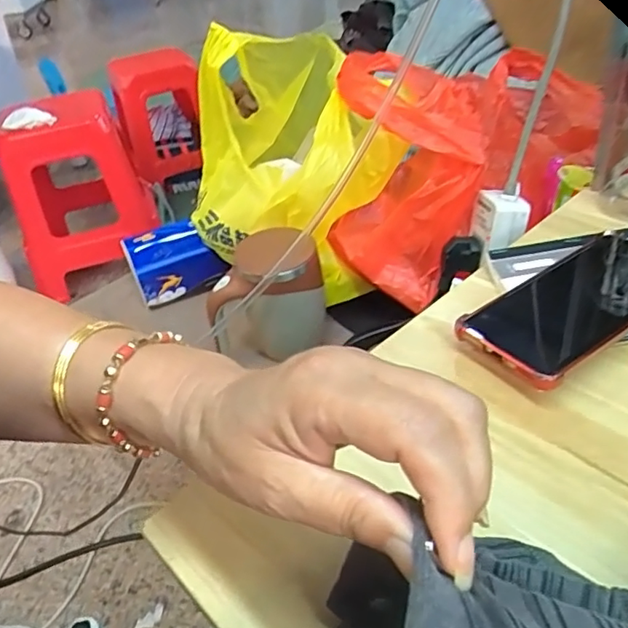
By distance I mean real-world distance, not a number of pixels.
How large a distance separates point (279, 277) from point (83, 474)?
2.831 ft

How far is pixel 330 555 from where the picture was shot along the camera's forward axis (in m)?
0.285

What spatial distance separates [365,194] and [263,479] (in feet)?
1.587

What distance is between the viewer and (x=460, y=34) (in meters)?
0.802

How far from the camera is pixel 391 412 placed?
0.573 feet

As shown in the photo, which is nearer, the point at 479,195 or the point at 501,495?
the point at 501,495

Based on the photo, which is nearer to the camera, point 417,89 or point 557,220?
point 557,220

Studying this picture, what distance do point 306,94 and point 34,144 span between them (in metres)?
1.054

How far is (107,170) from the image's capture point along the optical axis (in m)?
1.592

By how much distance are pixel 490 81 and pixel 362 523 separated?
617mm

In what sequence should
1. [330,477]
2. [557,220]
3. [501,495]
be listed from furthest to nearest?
1. [557,220]
2. [501,495]
3. [330,477]

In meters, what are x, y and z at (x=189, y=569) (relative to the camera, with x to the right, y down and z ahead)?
(-0.063, 0.130, 0.293)

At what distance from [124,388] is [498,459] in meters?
0.207

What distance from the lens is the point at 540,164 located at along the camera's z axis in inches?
25.63

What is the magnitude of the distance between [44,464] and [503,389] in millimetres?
1172

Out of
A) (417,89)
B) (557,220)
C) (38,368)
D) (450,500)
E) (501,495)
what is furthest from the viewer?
(417,89)

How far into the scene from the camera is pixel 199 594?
0.931 feet

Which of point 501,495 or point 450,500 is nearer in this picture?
point 450,500

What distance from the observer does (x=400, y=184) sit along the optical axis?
28.88 inches

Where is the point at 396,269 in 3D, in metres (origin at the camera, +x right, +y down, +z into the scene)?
(0.091, -0.049, 0.631)

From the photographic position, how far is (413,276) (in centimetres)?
63.0

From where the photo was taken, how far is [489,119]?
27.20 inches

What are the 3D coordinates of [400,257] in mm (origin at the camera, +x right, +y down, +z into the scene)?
(94, -61, 624)
